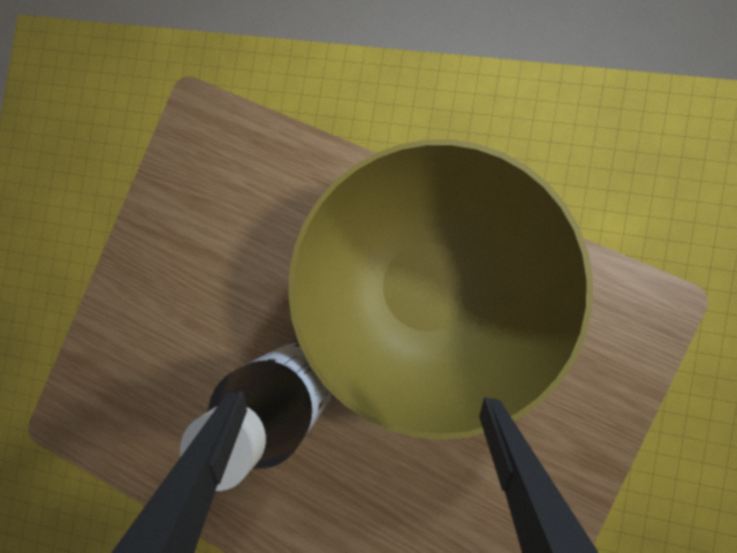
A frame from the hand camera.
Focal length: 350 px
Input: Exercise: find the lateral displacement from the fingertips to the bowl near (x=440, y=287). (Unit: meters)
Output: 0.051m right
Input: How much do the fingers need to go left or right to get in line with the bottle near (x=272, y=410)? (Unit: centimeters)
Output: 4.1cm left
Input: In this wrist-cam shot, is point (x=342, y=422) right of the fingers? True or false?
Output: false
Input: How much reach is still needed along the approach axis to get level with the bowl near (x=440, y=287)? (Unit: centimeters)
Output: 11.5cm
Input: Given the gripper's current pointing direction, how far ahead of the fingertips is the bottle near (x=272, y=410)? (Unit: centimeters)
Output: 1.2cm
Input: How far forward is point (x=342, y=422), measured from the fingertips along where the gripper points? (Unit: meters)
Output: 0.074m
